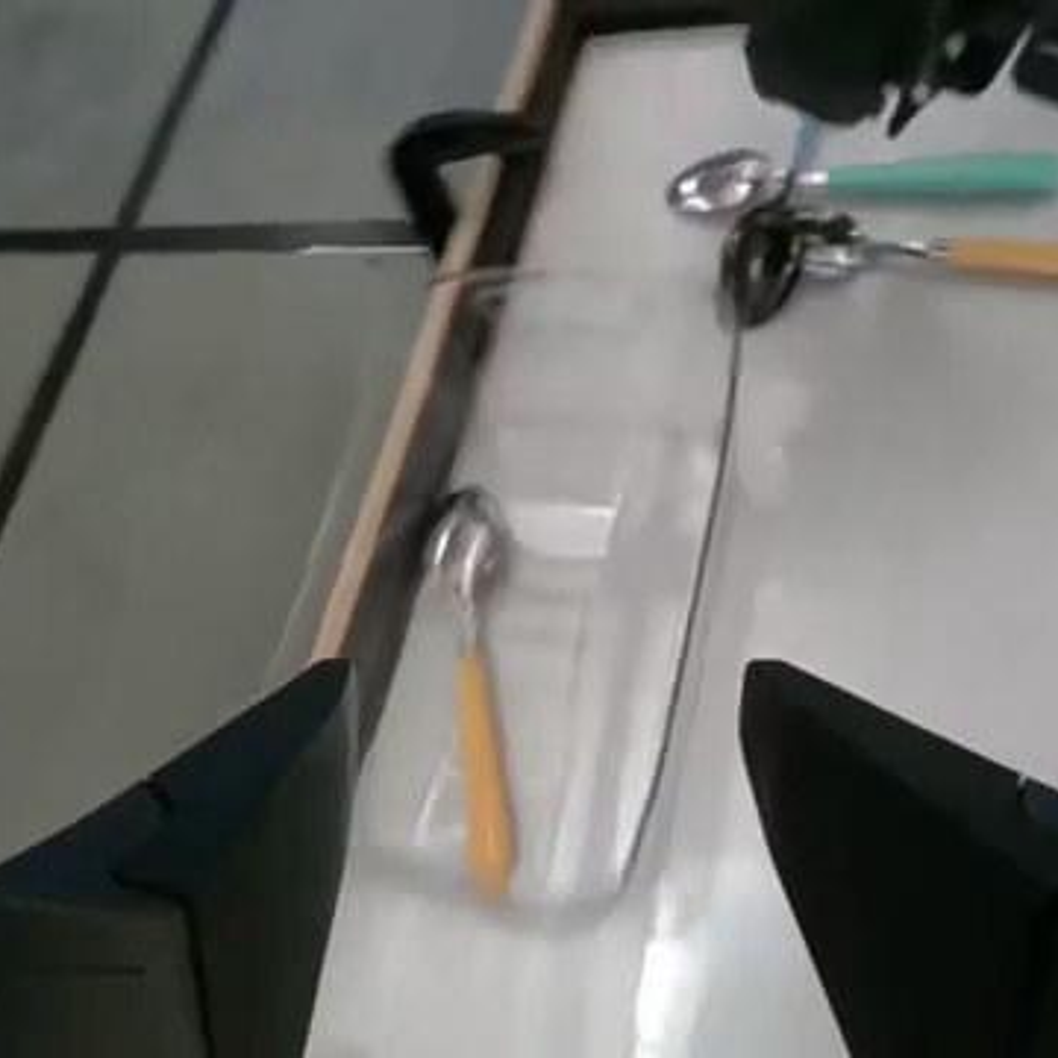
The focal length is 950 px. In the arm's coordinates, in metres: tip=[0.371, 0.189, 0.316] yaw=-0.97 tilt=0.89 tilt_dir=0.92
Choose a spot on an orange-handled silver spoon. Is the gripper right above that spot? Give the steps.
Orange-handled silver spoon: at (474, 721)
Where the gripper would land: (789, 938)
Error right in the picture ≈ -0.125 m
Error up in the picture ≈ 0.099 m
Picture right, in the arm's axes = (cos(yaw), sin(yaw)) = (cos(-0.97), sin(-0.97)) = (0.565, -0.825)
Picture up, in the arm's axes = (-sin(yaw), cos(yaw)) = (0.825, 0.565)
Move = error right · picture right + error up · picture up = -0.125 · (0.565, -0.825) + 0.099 · (0.825, 0.565) = (0.011, 0.159) m
Goal = tip + move = (0.371, 0.189) + (0.011, 0.159) = (0.382, 0.348) m
Distance to move = √(0.011² + 0.159²) = 0.159 m
Lined up (within 0.02 m)? 0.159 ≥ 0.02, so no
